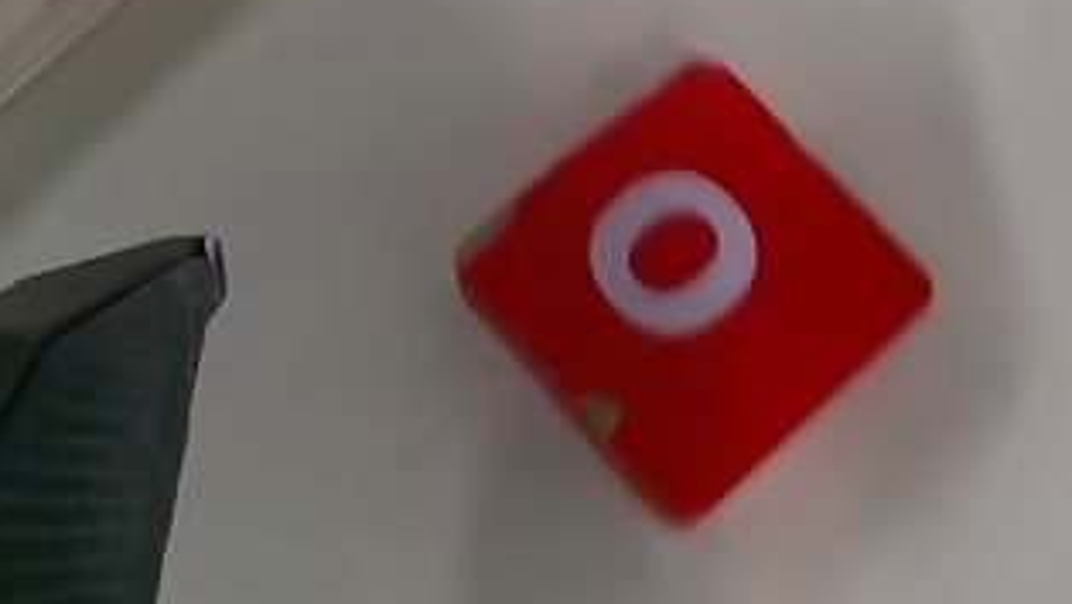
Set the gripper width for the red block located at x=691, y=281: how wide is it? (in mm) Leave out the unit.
33
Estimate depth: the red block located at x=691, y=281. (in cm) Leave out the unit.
12.4
